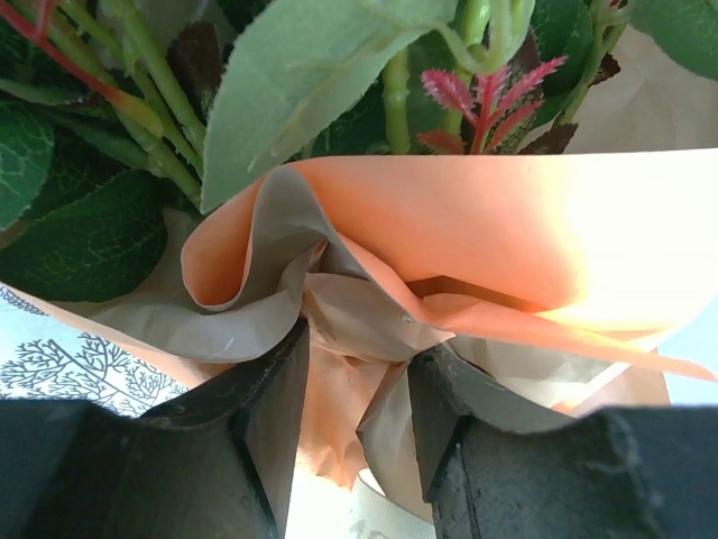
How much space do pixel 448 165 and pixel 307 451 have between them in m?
0.118

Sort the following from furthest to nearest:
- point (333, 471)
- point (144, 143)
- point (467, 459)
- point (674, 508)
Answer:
point (333, 471) → point (144, 143) → point (467, 459) → point (674, 508)

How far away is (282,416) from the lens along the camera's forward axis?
9.7cm

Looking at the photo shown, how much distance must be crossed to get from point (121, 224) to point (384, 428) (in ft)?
0.320

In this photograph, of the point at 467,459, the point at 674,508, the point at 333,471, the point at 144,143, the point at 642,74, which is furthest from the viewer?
the point at 333,471

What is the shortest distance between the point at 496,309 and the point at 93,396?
12.0cm

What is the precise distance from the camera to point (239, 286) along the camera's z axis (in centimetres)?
12.2

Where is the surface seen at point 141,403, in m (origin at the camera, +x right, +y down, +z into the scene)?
(-0.072, 0.043, 0.143)

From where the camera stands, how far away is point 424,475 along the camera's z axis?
101 mm

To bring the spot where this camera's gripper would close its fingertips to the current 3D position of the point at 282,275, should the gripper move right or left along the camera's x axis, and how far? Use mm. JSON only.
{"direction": "left", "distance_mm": 19}

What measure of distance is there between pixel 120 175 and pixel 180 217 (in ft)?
0.073

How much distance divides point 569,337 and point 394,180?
6.2cm

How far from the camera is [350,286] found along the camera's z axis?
0.112 m

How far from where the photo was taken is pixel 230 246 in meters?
0.112

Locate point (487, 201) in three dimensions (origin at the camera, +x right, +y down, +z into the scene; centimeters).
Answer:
(2.8, -1.6, 9.6)

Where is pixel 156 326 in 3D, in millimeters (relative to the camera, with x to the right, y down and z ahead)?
(-54, 14, 114)

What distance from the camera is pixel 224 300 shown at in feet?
0.394

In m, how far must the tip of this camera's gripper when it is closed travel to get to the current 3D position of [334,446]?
0.048

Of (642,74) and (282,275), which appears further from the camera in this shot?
(642,74)

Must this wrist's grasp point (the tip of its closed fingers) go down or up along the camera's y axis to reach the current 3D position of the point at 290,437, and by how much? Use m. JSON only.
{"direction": "down", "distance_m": 0.021}

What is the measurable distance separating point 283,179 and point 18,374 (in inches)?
3.49

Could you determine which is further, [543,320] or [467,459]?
[543,320]

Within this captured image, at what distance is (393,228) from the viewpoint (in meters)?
0.103

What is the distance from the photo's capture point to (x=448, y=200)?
98mm

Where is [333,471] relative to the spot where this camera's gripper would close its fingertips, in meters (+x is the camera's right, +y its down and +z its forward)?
(-0.008, 0.056, 0.018)

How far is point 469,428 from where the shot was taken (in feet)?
0.212
